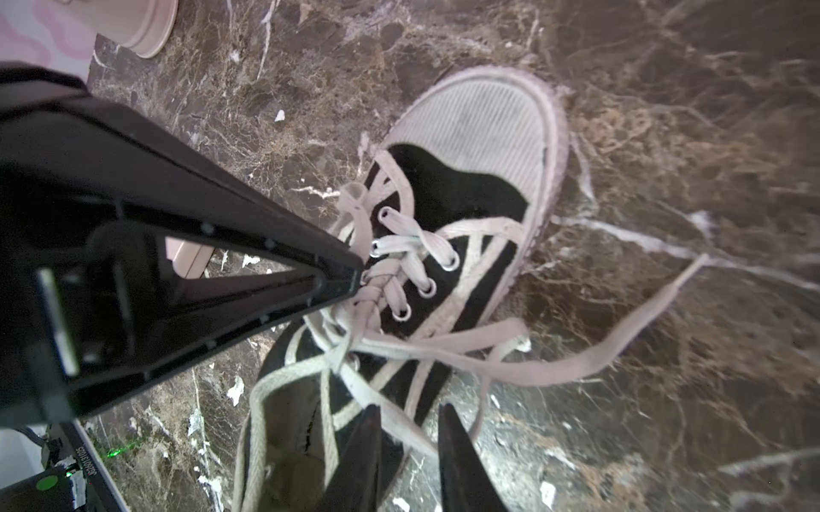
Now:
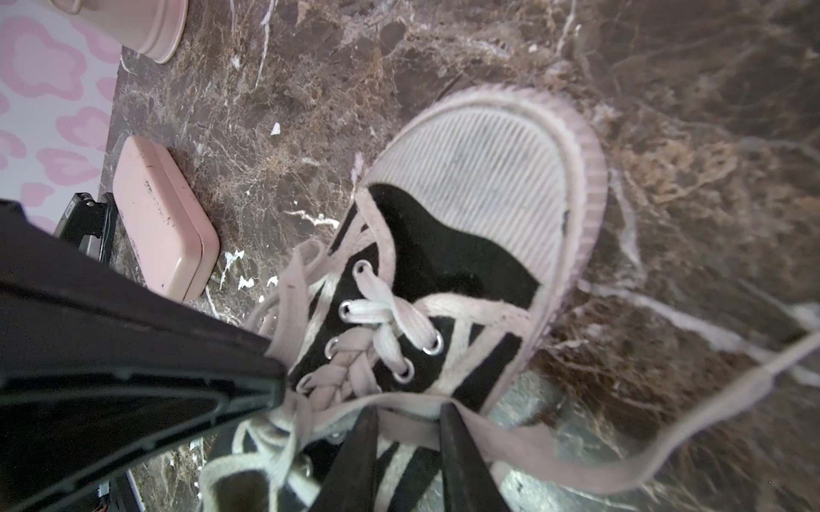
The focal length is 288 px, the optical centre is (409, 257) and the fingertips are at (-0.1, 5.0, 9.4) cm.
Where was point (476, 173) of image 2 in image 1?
[479, 127]
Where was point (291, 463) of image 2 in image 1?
[344, 356]
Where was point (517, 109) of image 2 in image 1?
[507, 79]
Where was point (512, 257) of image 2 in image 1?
[508, 184]
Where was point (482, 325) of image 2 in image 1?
[491, 236]
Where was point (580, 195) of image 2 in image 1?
[553, 137]
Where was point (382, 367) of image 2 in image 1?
[411, 285]
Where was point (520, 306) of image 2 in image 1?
[516, 220]
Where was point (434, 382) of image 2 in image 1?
[453, 289]
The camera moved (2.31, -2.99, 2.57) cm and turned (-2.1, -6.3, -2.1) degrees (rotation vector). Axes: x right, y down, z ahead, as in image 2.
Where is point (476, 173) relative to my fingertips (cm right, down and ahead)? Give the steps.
In image 1: (479, 127)
Lens distortion: small
With the camera's turn undone = (479, 127) rotated by (2.1, 6.3, 2.1) degrees = (520, 113)
Disparity in y = 113 − 173 = -60 px
Pixels from centre = 113 − 257 = -144 px
Depth = (focal length × move down − pixels from centre × move ahead) ÷ disparity = (288 × (-2.99) − (-144) × 2.57) ÷ (-60) = (-861.12 − (-370.08)) ÷ (-60) = -491.04 ÷ (-60) = 8.2 cm
Right of the camera ≈ 1.9 cm
Down from the camera ≈ -2.2 cm
Offset = (right, down, depth) − fingertips = (1.9, -2.2, 8.2) − (-0.1, 5.0, 9.4) = (2.0, -7.2, -1.2) cm
Between the fingers? no
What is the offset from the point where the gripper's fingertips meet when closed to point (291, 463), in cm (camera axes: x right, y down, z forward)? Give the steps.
In image 1: (344, 356)
Lens distortion: small
With the camera's turn undone = (344, 356) rotated by (2.1, 6.3, 2.1) degrees = (374, 341)
Disparity in y = 341 − 463 = -122 px
Pixels from centre = 341 − 257 = 84 px
Depth = (focal length × move down − pixels from centre × move ahead) ÷ disparity = (288 × (-2.99) − 84 × 2.57) ÷ (-122) = (-861.12 − 215.88) ÷ (-122) = -1077 ÷ (-122) = 8.8 cm
Right of the camera ≈ -3.7 cm
Down from the camera ≈ 6.0 cm
Offset = (right, down, depth) − fingertips = (-3.7, 6.0, 8.8) − (-0.1, 5.0, 9.4) = (-3.6, 1.0, -0.6) cm
Between the fingers? maybe
